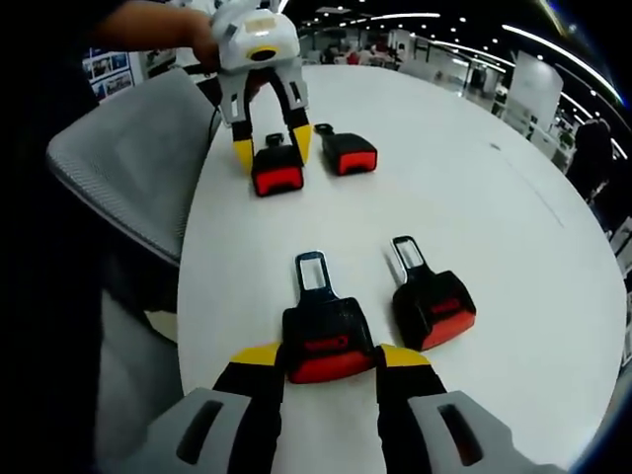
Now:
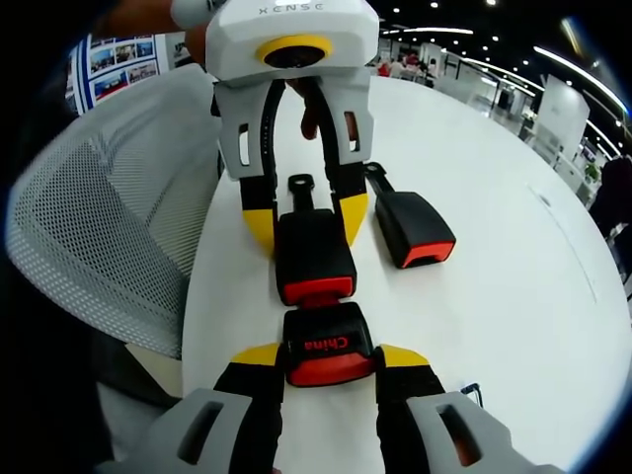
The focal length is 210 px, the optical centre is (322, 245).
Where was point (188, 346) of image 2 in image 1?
[188, 239]
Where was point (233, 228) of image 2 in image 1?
[223, 170]
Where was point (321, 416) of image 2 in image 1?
[282, 263]
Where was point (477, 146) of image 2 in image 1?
[427, 111]
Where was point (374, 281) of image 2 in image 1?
[320, 184]
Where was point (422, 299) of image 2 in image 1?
[356, 192]
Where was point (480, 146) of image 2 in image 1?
[430, 111]
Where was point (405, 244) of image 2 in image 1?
[337, 155]
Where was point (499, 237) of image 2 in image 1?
[432, 162]
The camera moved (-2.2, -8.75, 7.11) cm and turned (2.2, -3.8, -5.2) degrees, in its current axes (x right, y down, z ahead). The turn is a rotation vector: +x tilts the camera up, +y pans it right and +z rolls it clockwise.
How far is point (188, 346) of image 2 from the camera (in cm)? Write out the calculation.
Same point in image 1: (188, 239)
Lens distortion: too large to triangulate
Estimated depth ≈ 12.2 cm
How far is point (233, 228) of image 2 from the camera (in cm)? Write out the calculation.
Same point in image 1: (223, 170)
Lens distortion: too large to triangulate
Estimated depth ≈ 19.2 cm
